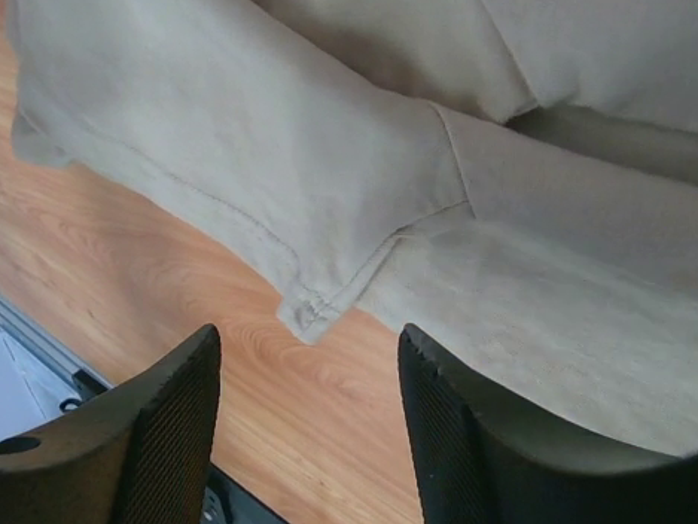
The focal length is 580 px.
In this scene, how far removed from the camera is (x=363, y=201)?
0.556ft

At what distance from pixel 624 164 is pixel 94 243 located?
31.6 centimetres

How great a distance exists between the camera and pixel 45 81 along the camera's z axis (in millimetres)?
233

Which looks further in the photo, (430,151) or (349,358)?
(349,358)

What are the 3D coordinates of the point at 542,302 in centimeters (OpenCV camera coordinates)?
(5.3, 1.1, 16.3)

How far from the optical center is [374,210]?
0.168 meters

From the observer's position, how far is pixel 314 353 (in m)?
0.257

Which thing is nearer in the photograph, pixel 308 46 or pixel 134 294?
pixel 308 46

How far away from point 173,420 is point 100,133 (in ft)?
0.559

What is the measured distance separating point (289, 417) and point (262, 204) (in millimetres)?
143

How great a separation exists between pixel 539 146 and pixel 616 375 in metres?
0.073

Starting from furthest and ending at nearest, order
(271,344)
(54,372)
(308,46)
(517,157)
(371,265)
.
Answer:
1. (54,372)
2. (271,344)
3. (371,265)
4. (308,46)
5. (517,157)

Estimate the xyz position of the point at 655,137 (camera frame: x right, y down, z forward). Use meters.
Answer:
(0.062, -0.025, 0.120)

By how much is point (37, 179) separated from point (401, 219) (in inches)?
11.72

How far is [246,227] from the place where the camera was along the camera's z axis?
21.6 centimetres

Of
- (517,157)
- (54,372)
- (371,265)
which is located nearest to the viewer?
(517,157)

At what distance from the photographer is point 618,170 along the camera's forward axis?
0.402 ft

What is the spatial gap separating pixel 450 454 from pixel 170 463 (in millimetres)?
47

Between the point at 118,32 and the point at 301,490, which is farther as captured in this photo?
the point at 301,490

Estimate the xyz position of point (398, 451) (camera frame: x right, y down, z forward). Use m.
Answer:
(0.021, 0.083, 0.254)

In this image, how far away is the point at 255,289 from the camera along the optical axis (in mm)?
260

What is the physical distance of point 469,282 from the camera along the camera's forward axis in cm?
17.3

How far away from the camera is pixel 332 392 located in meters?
0.263
